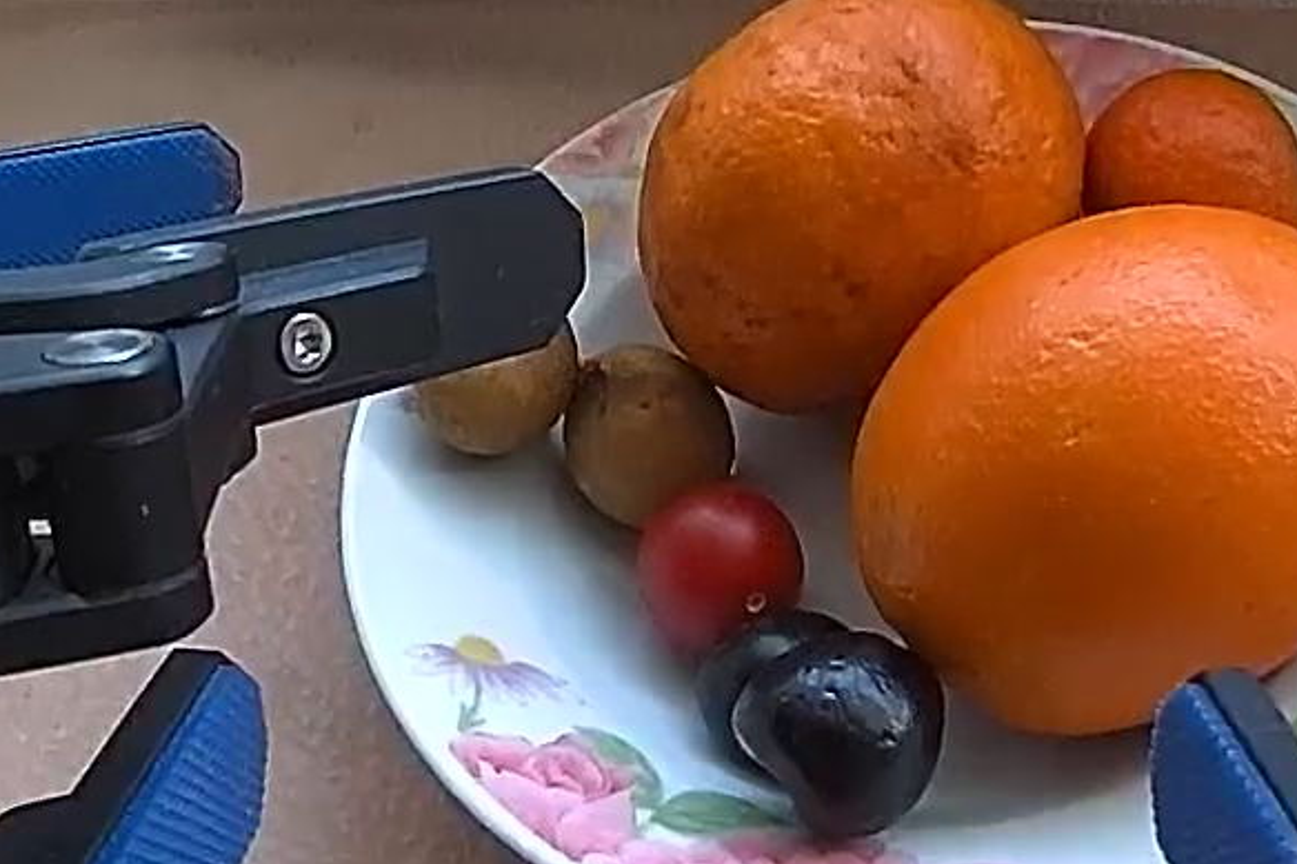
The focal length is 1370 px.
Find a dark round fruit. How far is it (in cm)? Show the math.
Location: (842, 722)
Edge pixels: (777, 785), (923, 662)
Apparent size = sqrt((923 - 777)**2 + (785 - 662)**2) = 191 px
Physical size ~ 2.3 cm
Distance from the camera = focal length * physical size / apparent size = 1370 * 2.3 / 191 = 16.5 cm
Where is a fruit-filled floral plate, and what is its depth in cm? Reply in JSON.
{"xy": [509, 643], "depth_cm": 19.1}
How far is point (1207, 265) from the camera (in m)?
0.154
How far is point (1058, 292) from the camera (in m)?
0.159
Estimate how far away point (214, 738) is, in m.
0.103
